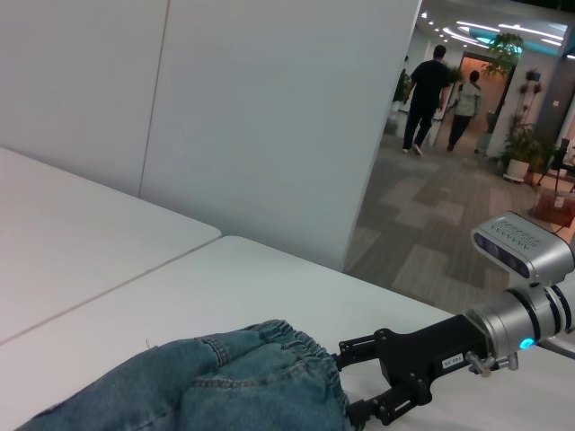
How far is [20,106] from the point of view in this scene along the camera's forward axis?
1.04 metres

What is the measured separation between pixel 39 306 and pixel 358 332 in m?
0.36

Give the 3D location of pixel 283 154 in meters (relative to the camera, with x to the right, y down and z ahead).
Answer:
(0.003, -0.105, 0.897)

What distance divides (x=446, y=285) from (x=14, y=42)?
232.2cm

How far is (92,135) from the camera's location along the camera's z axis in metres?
1.00

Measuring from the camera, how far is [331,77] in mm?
840

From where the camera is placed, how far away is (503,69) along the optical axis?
4.93m

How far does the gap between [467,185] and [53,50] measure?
4.68 metres

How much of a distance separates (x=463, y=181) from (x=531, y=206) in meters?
0.64

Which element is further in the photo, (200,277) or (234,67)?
(234,67)

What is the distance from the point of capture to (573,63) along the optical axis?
15.664 feet

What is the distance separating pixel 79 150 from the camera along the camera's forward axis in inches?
40.22

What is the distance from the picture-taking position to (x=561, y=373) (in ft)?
2.30

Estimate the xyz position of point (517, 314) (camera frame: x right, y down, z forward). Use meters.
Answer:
(0.207, 0.085, 0.485)

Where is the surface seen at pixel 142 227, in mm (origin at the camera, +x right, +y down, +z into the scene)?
(-215, 14, 845)

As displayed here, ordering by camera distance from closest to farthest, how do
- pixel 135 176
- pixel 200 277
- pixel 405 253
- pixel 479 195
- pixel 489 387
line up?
pixel 489 387, pixel 200 277, pixel 135 176, pixel 405 253, pixel 479 195

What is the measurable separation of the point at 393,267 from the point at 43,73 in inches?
85.88

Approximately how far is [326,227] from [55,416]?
561 mm

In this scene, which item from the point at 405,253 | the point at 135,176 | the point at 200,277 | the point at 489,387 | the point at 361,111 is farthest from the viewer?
the point at 405,253

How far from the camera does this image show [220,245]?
0.84 meters

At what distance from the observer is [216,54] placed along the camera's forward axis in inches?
35.12

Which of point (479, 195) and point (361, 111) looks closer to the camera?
point (361, 111)

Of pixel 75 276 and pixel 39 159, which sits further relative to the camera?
pixel 39 159
